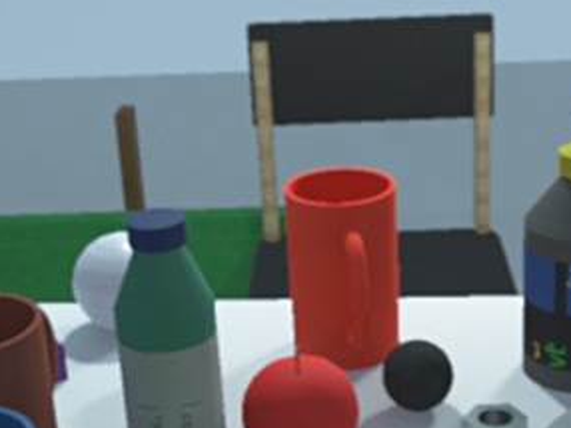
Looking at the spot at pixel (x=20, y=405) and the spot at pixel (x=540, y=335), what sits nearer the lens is the spot at pixel (x=20, y=405).
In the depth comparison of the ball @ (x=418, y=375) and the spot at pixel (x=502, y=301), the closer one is the ball @ (x=418, y=375).
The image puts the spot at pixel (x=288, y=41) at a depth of 221.7 centimetres.
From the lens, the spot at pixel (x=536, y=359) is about 78.4 centimetres away.
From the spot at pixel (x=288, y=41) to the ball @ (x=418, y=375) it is 152.5 centimetres.
